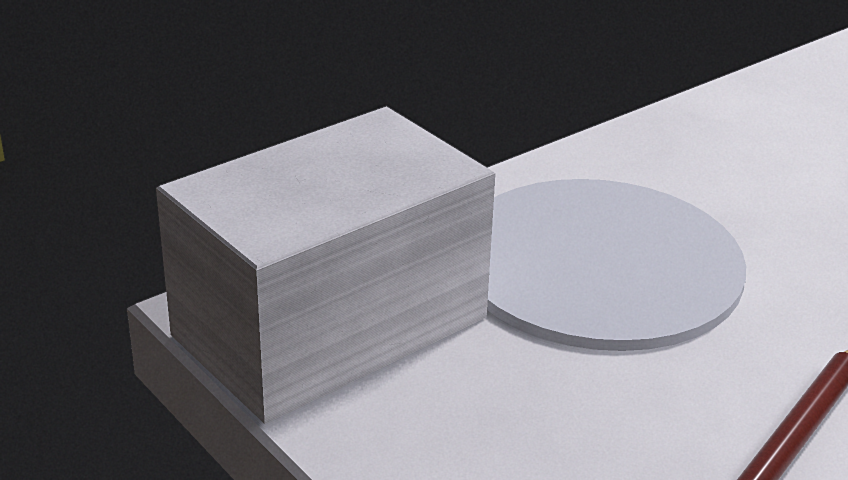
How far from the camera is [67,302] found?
1829 millimetres

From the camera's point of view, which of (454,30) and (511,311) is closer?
(511,311)

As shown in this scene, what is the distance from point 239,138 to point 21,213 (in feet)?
1.273

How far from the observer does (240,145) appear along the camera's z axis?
2.206 meters

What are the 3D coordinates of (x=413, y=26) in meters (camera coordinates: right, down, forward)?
(-0.021, -0.418, 2.618)

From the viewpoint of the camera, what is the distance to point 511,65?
2.483 meters

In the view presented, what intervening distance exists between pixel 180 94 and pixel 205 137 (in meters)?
0.167

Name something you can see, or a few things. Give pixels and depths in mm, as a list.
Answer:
- coaster [610,265]: 428 mm

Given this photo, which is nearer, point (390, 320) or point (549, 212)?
point (390, 320)

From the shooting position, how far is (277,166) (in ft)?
1.244

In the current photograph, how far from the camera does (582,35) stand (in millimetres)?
2602

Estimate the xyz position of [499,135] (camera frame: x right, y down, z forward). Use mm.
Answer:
(127, -176, 2256)

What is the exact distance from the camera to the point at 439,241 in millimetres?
378

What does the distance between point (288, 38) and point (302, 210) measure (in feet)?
7.356

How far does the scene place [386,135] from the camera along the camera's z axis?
0.396 metres

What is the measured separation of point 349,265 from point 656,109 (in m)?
0.211

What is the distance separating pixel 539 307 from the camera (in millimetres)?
408

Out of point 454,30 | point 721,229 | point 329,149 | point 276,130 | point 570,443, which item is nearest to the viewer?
point 570,443
